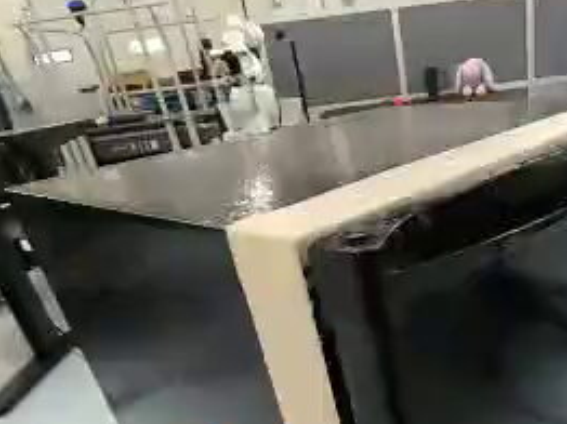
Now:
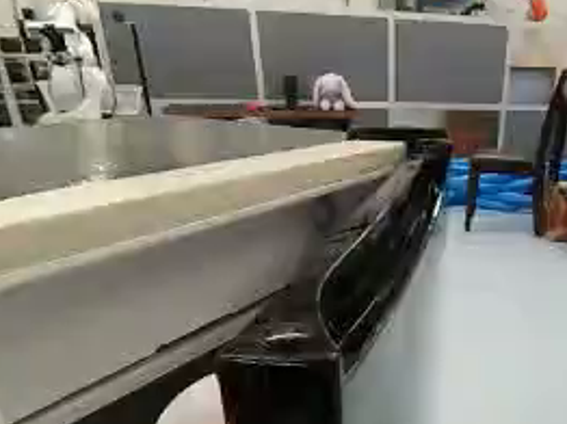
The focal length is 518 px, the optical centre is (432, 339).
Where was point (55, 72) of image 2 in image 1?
[233, 94]
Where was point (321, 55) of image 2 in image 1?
[461, 41]
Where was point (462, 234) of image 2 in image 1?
out of view
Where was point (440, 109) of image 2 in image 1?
out of view
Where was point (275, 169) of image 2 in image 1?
out of view
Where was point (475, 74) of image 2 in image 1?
out of view
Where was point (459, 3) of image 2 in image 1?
out of view
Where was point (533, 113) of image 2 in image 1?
out of view
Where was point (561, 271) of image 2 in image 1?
out of view
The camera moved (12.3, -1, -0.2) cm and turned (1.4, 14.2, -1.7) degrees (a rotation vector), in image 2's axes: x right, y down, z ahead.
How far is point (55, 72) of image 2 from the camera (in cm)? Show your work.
In image 1: (233, 94)
Lens distortion: too large to triangulate
Depth ≈ 229.8 cm
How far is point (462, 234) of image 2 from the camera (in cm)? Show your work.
In image 1: out of view, so can't triangulate
Depth ≈ 319.3 cm
